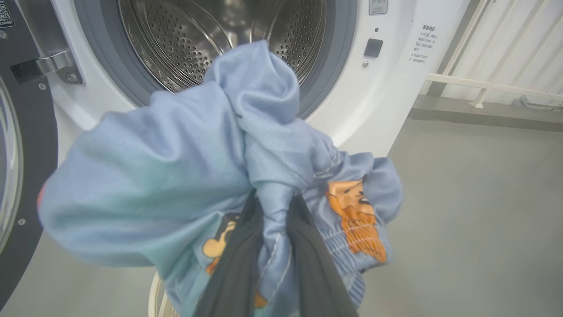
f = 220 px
Measured from the camera, the farther of the surface at (477, 69) and the surface at (414, 295) is the surface at (477, 69).
The surface at (418, 266) lies at roughly 511 millimetres from the camera.
The difference in camera distance, the surface at (420, 239) minus the surface at (107, 16), is 343 millimetres.
From the camera's viewpoint, the closer of the surface at (50, 267) and the surface at (96, 81) is the surface at (96, 81).
Going straight from the surface at (477, 69) to the surface at (96, 81) covers 1679 millimetres.
The Euclidean distance from the surface at (418, 266) to the surface at (414, 295) measures 77 millimetres.
